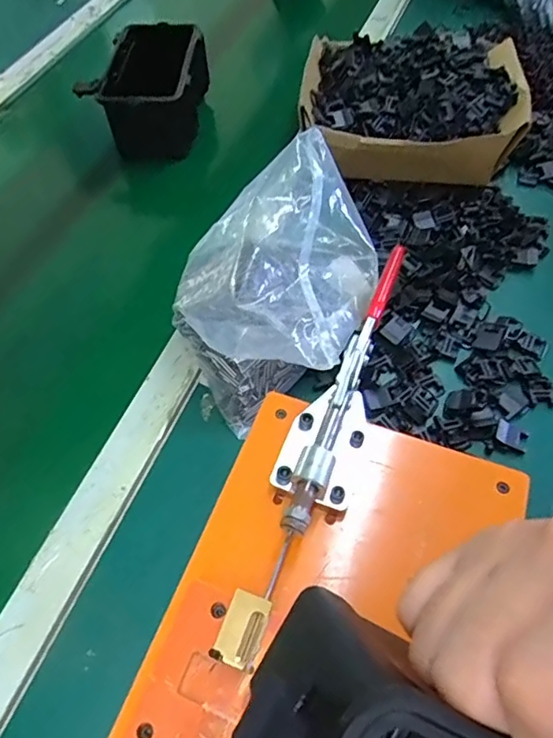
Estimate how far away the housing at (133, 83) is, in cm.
67.5
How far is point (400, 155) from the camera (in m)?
0.57
